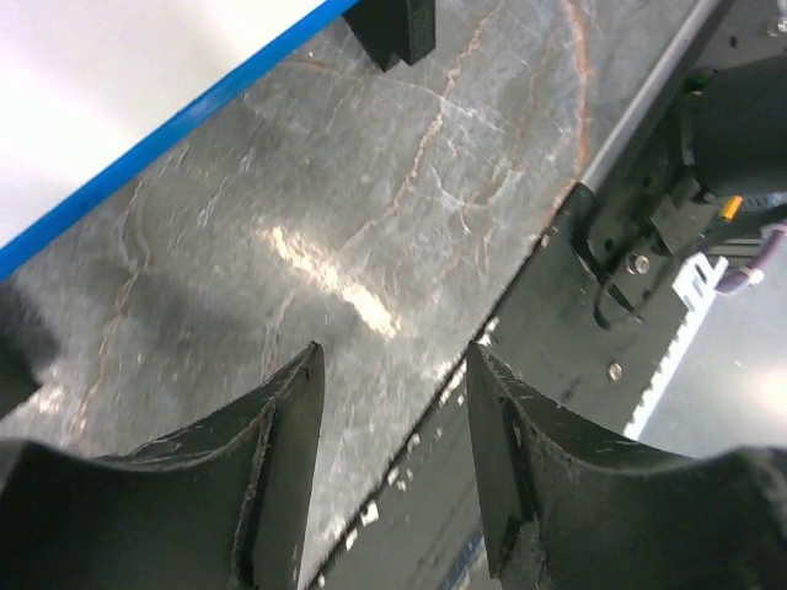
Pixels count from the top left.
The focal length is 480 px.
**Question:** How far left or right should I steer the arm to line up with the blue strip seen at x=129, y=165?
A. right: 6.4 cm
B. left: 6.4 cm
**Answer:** B

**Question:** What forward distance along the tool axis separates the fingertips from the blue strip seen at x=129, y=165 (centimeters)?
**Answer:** 1.9 cm

